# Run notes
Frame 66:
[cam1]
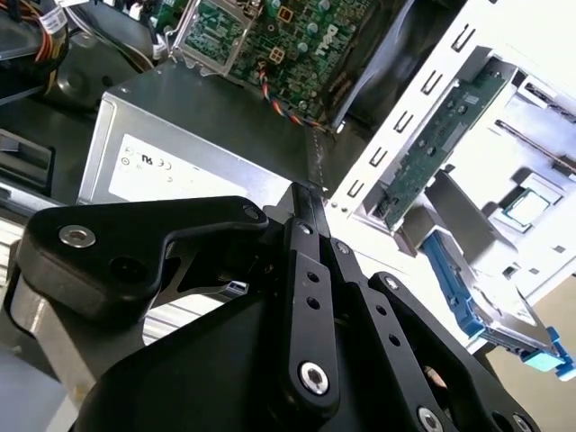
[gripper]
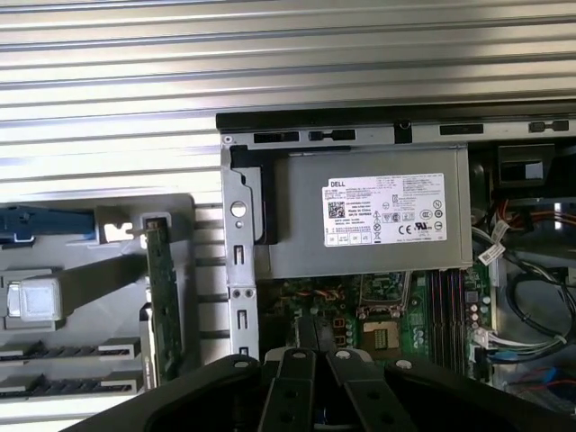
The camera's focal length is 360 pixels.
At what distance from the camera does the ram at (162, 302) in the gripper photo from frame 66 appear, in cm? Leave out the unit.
31.9
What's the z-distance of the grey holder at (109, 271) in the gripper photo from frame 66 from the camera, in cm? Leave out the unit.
32.1
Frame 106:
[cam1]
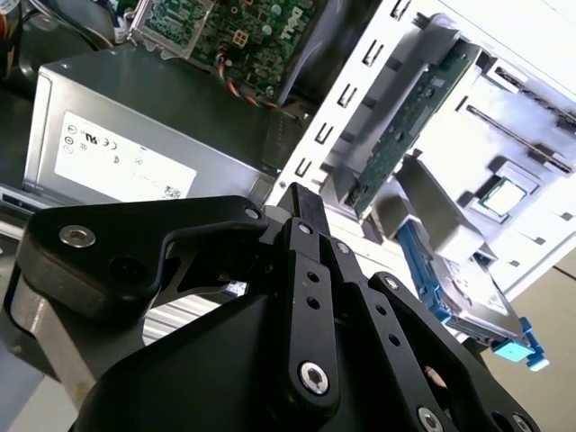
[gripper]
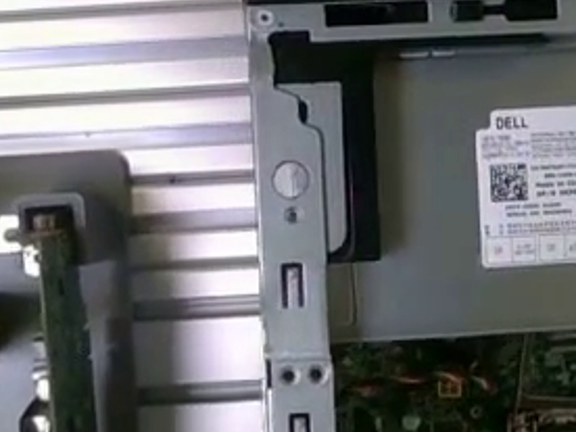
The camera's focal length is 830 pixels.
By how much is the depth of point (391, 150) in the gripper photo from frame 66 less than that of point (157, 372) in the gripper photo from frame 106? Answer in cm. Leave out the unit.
15.5
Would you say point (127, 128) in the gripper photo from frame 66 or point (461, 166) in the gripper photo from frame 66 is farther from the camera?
point (127, 128) in the gripper photo from frame 66
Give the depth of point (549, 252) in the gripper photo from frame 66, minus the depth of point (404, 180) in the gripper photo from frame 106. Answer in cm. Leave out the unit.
9.9
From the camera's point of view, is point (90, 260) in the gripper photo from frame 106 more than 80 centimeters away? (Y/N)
N
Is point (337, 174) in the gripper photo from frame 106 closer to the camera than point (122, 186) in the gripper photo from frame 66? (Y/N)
Y
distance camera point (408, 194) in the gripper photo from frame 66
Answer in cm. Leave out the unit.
22.4
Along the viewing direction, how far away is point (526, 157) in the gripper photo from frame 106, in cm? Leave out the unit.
22.5
